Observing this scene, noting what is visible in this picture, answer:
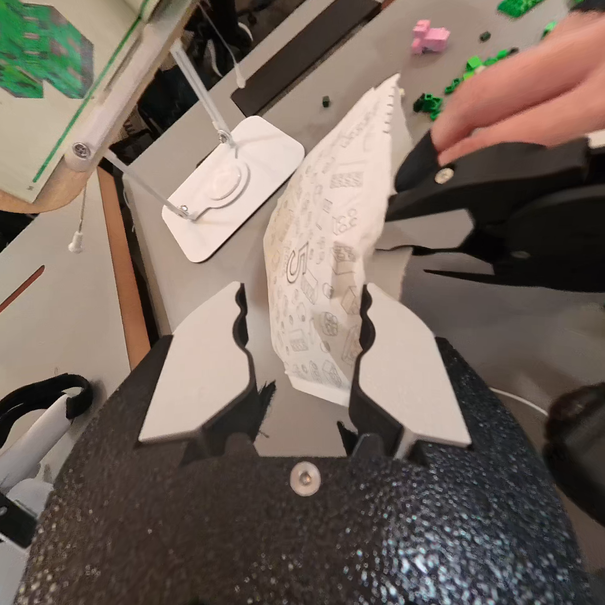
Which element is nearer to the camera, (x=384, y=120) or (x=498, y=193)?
(x=498, y=193)

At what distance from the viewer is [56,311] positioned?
382 mm

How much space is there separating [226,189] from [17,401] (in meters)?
0.344

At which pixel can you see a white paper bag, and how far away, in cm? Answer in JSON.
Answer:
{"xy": [322, 262], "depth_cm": 14.5}

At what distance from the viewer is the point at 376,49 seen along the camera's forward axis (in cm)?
35.4

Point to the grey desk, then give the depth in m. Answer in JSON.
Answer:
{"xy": [491, 327], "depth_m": 0.209}

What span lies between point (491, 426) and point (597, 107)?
10.3 cm

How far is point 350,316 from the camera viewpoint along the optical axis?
13.6 cm

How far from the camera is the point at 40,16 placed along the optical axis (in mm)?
193

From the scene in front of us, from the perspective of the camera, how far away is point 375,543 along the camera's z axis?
4.2 cm

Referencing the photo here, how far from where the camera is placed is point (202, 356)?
8.2 centimetres

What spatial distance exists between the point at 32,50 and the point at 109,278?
23.2cm

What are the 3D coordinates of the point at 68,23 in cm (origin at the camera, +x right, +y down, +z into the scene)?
(-18.7, -22.2, 20.2)

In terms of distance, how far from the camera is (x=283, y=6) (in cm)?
184.2

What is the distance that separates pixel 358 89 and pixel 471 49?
0.429ft

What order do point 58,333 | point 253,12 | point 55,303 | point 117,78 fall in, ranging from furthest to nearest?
point 253,12, point 55,303, point 58,333, point 117,78

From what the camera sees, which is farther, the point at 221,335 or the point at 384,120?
the point at 384,120

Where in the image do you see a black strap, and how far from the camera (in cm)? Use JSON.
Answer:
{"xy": [39, 399], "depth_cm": 28.4}

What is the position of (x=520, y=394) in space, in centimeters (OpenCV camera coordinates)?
(16.3, 6.9, 19.0)

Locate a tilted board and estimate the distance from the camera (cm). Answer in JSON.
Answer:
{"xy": [49, 91], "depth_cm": 20.6}

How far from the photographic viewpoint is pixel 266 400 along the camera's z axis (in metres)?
0.265
